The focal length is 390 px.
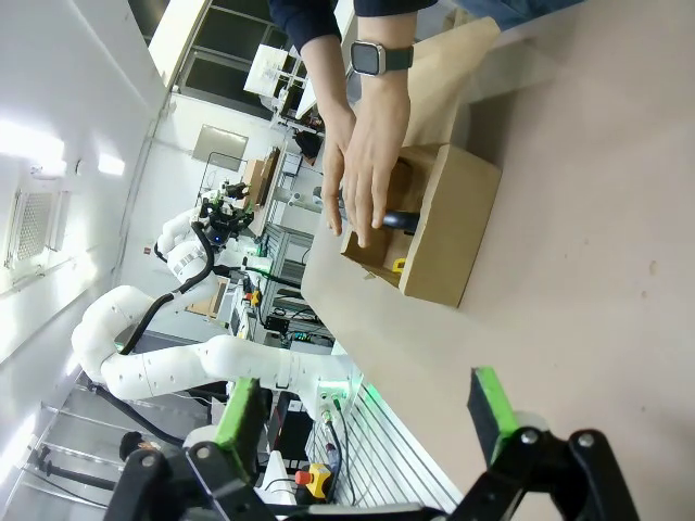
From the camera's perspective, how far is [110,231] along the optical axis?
469.9cm

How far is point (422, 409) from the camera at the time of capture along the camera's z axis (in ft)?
1.598

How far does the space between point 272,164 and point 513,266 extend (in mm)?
2146

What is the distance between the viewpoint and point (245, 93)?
19.100 feet

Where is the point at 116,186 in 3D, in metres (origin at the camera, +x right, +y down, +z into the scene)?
(-3.004, -1.088, 4.434)

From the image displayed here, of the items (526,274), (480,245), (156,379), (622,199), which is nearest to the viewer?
(622,199)

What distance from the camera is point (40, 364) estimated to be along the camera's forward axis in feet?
9.111

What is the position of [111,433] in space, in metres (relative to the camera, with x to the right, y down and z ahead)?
(-2.278, 1.584, 3.082)

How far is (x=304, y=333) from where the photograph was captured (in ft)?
8.404

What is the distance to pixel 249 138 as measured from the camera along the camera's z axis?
5.959 metres

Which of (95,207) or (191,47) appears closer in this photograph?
(95,207)

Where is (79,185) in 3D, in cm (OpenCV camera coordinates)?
(-261.1, -82.6, 315.3)

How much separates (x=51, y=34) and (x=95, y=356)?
2322mm

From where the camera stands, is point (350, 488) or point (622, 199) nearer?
point (622, 199)

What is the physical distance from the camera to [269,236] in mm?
2801

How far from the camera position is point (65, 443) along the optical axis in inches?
104.16

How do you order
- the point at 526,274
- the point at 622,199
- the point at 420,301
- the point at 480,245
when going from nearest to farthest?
the point at 622,199 < the point at 526,274 < the point at 480,245 < the point at 420,301

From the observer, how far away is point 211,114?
5715 millimetres

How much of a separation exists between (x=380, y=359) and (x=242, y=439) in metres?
0.527

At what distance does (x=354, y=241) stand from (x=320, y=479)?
64.0 centimetres

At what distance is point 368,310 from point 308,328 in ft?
6.273

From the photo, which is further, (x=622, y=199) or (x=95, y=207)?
(x=95, y=207)

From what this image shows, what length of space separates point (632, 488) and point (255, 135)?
6.452m
